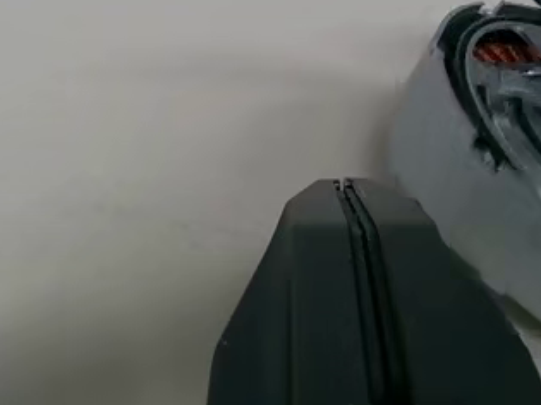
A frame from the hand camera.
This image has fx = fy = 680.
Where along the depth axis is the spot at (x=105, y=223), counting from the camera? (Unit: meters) 0.152 meters
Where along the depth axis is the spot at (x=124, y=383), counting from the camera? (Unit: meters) 0.123 meters
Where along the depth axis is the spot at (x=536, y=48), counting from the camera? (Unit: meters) 0.163 meters
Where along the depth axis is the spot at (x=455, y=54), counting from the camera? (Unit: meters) 0.152 meters
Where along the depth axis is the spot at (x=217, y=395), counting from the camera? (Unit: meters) 0.068 meters
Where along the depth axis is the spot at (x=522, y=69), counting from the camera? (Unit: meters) 0.159 meters
